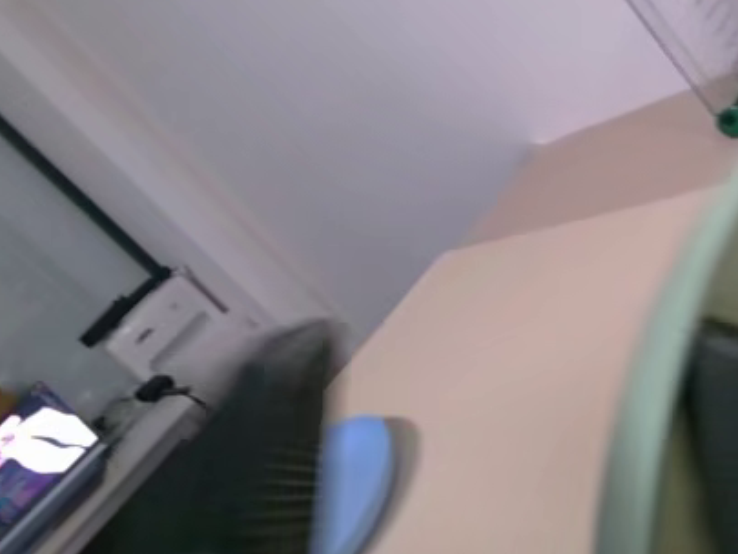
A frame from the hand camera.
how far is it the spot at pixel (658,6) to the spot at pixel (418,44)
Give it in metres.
0.356 m
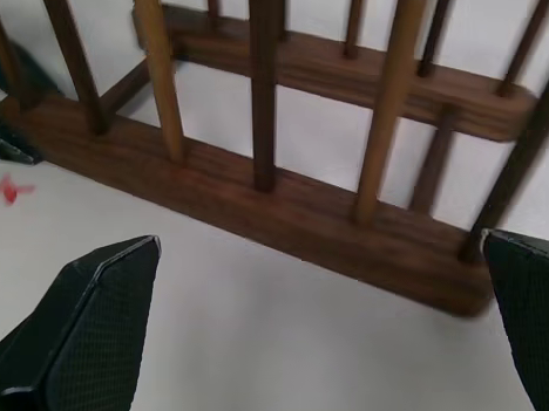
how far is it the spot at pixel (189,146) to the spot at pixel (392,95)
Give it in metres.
0.095 m
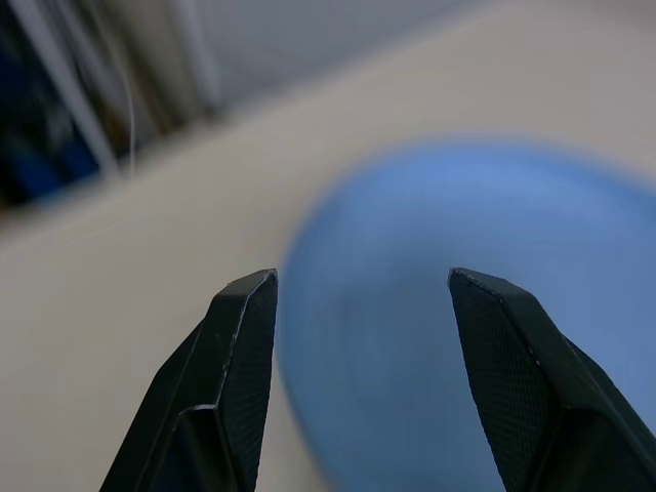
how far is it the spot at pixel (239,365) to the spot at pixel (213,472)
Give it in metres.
0.017 m
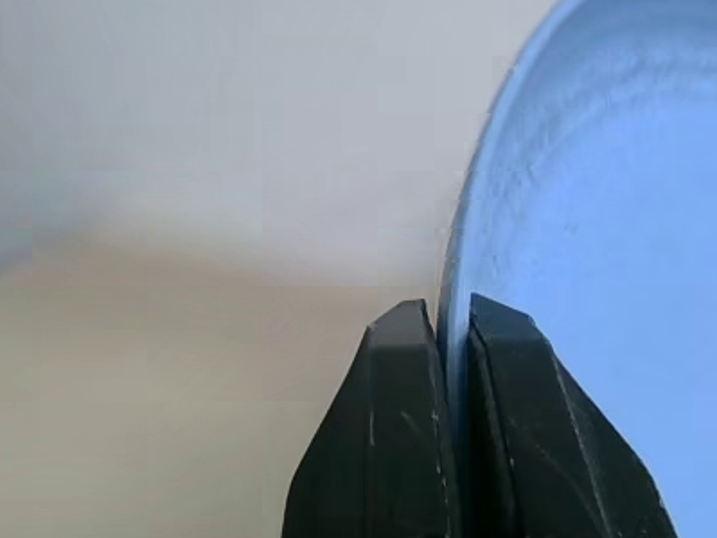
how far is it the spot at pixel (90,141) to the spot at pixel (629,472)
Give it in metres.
0.890 m
